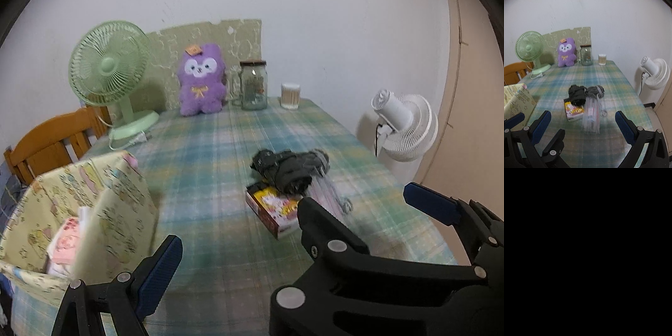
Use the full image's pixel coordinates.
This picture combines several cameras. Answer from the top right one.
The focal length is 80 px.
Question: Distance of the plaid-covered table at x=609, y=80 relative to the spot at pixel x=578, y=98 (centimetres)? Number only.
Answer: 21.6

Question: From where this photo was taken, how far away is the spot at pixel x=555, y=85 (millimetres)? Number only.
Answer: 349

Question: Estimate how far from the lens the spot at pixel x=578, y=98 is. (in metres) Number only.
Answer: 0.194

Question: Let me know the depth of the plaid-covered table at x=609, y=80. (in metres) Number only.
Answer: 0.362

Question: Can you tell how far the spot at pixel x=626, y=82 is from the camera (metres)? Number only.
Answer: 0.340

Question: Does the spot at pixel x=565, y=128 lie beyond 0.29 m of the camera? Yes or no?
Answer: No.

